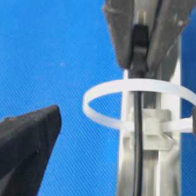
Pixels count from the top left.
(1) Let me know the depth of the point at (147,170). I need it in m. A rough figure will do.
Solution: I'd say 0.19 m.
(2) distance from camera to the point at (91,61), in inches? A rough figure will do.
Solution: 10 in.
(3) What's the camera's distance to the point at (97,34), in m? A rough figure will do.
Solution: Roughly 0.26 m from the viewpoint.
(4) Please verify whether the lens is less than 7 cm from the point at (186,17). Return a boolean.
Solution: False
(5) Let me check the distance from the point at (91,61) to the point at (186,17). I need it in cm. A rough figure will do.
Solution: About 10 cm apart.
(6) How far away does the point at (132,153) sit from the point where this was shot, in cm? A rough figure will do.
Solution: Looks like 19 cm.
